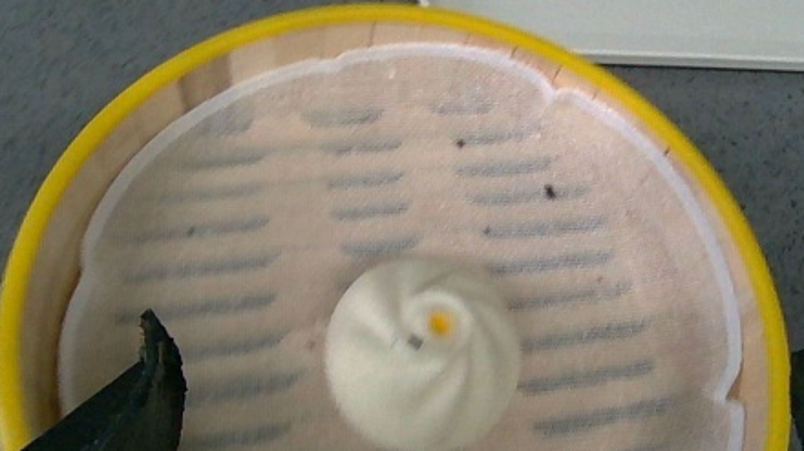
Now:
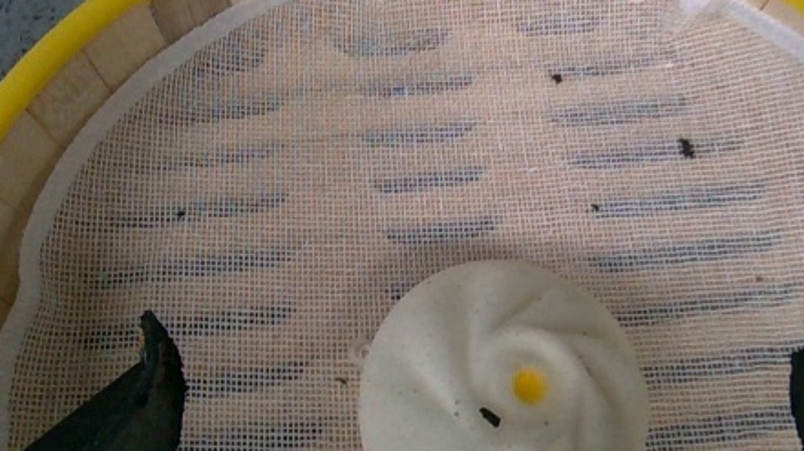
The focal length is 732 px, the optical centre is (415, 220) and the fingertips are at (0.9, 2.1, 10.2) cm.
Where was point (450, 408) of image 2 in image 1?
[388, 341]
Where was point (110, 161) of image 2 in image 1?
[141, 193]
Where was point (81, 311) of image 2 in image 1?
[120, 296]
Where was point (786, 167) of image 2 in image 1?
[616, 204]
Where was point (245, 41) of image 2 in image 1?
[239, 111]
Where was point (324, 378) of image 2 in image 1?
[298, 343]
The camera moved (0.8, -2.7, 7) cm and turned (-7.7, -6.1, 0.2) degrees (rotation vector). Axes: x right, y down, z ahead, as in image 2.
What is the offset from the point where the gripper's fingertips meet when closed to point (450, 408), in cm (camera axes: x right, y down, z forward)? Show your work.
In image 1: (388, 341)
Lens distortion: small
Corrected for the turn = (388, 341) rotated by (7.7, 6.1, -0.2) degrees = (466, 242)
Shift in y = 242 - 408 = -166 px
Pixels from centre = 242 - 220 = 22 px
Depth = (focal length × move down - pixels from centre × move ahead) / shift = (732 × (-2.7) - 22 × 7) / (-166) = (-1976.4 - 154) / (-166) = -2130.4 / (-166) = 12.8 cm
Right of the camera = (x - centre x) × depth / focal length = (450 - 415) × 12.8 / 732 = 0.6 cm
Down from the camera = (y - centre y) × depth / focal length = (408 - 220) × 12.8 / 732 = 3.3 cm
Offset = (right, down, depth) - fingertips = (0.6, 3.3, 12.8) - (0.9, 2.1, 10.2) = (-0.3, 1.2, 2.6) cm
Would the fingertips close on that exact spot? no
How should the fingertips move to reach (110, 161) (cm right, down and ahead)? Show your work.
In image 1: (141, 193)
Lens distortion: small
Corrected for the turn = (141, 193) rotated by (7.7, 6.1, -0.2) degrees = (224, 97)
Shift in x = 224 - 110 = 114 px
Pixels from centre = 224 - 415 = -191 px
Depth = (focal length × move right - pixels from centre × move ahead) / shift = (732 × 0.8 - (-191) × 7) / 114 = (585.6 - (-1337)) / 114 = 1922.6 / 114 = 16.9 cm
Right of the camera = (x - centre x) × depth / focal length = (110 - 415) × 16.9 / 732 = -7.0 cm
Down from the camera = (y - centre y) × depth / focal length = (161 - 220) × 16.9 / 732 = -1.4 cm
Offset = (right, down, depth) - fingertips = (-7.0, -1.4, 16.9) - (0.9, 2.1, 10.2) = (-7.9, -3.5, 6.7) cm
Would the fingertips close on that exact spot? no
